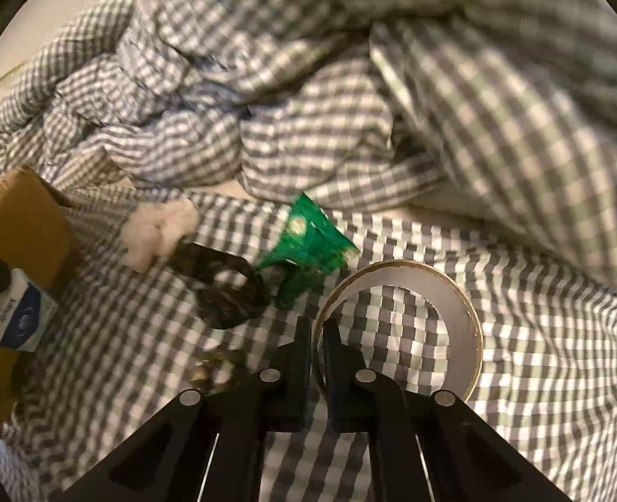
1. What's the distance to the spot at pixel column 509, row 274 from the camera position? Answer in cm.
17.0 cm
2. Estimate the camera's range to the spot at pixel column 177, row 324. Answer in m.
0.188 m
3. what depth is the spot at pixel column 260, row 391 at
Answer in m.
0.071 m
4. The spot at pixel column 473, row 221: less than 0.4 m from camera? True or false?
true
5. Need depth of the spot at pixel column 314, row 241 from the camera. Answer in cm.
19.7 cm
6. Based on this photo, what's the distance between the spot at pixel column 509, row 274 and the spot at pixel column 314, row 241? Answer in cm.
16.9 cm
